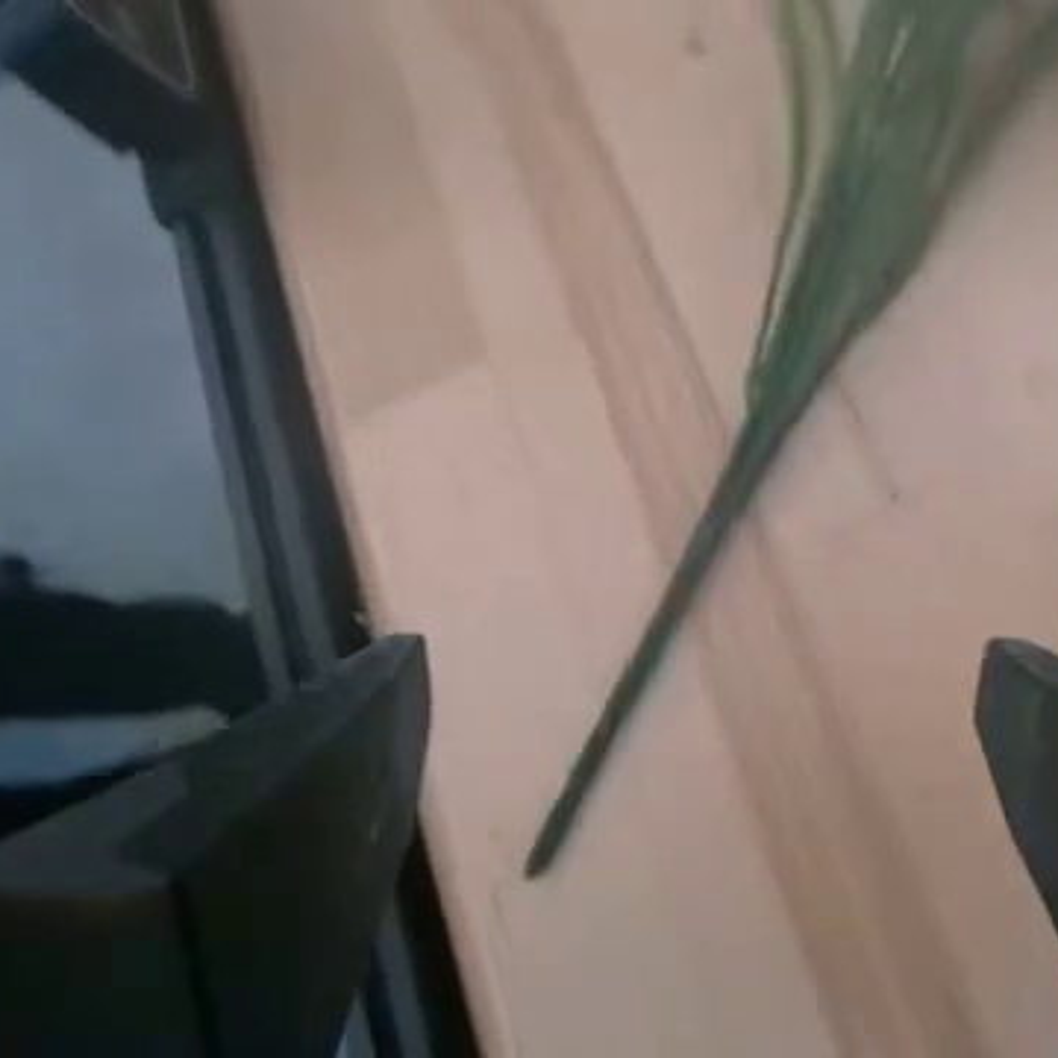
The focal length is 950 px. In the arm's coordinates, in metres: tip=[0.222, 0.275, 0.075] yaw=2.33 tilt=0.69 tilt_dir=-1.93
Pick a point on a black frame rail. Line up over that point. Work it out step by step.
Black frame rail: at (263, 442)
Where the gripper would land: (827, 716)
Offset right in the image ≈ -0.139 m
Offset up in the image ≈ 0.070 m
Image right, in the arm's axes = (cos(yaw), sin(yaw)) = (cos(2.33), sin(2.33)) = (-0.688, 0.725)
Image up, in the arm's axes = (-sin(yaw), cos(yaw)) = (-0.725, -0.688)
Move = offset right × image right + offset up × image up = -0.139 × (-0.688, 0.725) + 0.070 × (-0.725, -0.688) = (0.045, -0.149) m
Goal = tip + move = (0.222, 0.275) + (0.045, -0.149) = (0.267, 0.126) m
Distance to move = √(0.045² + (-0.149)²) = 0.156 m
Lined up already (within 0.02 m)? 0.156 ≥ 0.02, so no
